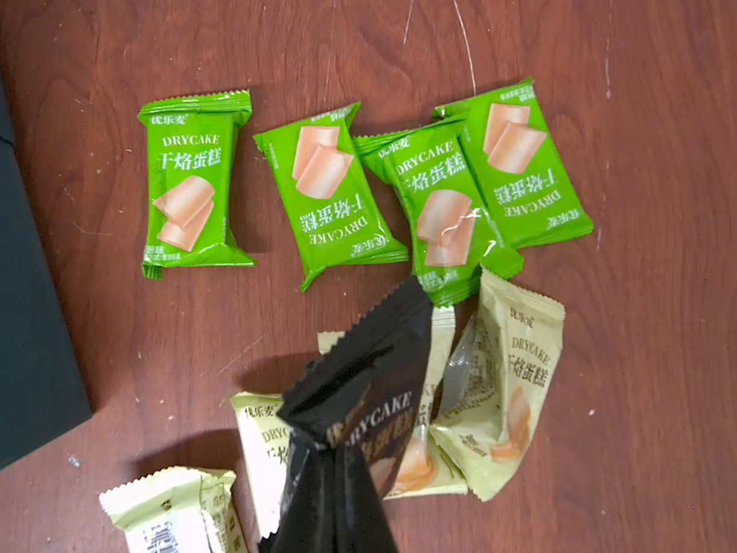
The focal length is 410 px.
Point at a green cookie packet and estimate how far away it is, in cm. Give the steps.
Location: (194, 124)
Opposite edges: (194, 95), (198, 265)
Size in pixels = √((198 − 194)² + (265 − 95)²) = 170 px
Physical size ≈ 7.3 cm
Distance = focal length × physical size ÷ size in pixels = 410 × 7.3 ÷ 170 = 17.6 cm
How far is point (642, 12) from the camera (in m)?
0.211
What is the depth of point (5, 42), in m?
0.207
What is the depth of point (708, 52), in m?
0.209
